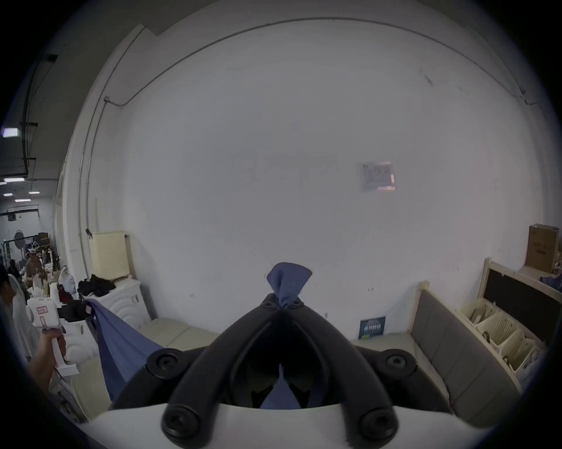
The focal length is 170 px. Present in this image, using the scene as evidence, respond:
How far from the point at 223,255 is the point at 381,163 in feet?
3.646

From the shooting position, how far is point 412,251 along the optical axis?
776 mm

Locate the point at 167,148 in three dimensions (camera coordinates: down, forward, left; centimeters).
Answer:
(-64.5, 109.3, 95.9)

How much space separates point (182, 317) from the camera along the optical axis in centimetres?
118.6

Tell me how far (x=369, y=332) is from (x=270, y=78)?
73.79 inches

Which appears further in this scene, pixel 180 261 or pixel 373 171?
pixel 180 261

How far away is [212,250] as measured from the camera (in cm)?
104.4

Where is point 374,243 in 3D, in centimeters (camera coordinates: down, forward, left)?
(10.6, 82.5, -51.5)

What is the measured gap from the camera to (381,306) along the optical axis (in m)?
0.830

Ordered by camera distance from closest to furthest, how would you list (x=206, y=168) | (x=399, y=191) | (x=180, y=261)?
1. (x=399, y=191)
2. (x=206, y=168)
3. (x=180, y=261)

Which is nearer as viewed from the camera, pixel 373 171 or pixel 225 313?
pixel 373 171

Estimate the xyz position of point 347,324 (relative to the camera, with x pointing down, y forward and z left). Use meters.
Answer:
(0.636, 0.882, -0.423)

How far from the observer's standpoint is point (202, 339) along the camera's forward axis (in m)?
0.906

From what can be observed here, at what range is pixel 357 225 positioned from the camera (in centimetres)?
83.9

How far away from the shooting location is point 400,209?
779 millimetres

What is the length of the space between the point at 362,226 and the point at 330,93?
2.777 ft

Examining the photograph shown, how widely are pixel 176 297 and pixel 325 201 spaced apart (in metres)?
1.405

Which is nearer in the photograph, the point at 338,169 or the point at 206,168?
the point at 338,169

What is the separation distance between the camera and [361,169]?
81.1 centimetres

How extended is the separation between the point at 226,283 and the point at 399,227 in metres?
1.133

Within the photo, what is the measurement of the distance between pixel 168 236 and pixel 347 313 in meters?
1.413

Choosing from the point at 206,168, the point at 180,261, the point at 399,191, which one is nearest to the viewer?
the point at 399,191

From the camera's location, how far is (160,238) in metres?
1.163
